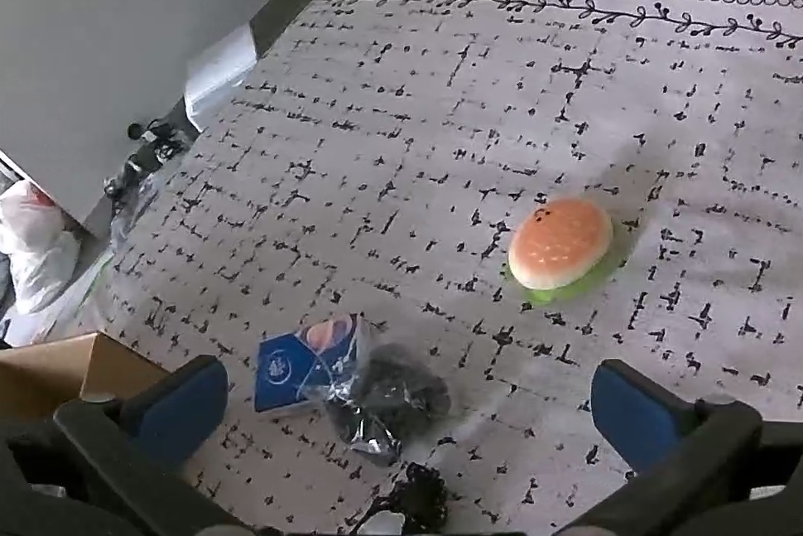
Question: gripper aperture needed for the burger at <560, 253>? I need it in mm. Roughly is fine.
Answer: 59 mm.

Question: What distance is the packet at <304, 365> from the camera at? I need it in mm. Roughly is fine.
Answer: 350 mm.

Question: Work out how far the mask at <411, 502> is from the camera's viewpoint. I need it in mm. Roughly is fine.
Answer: 266 mm.

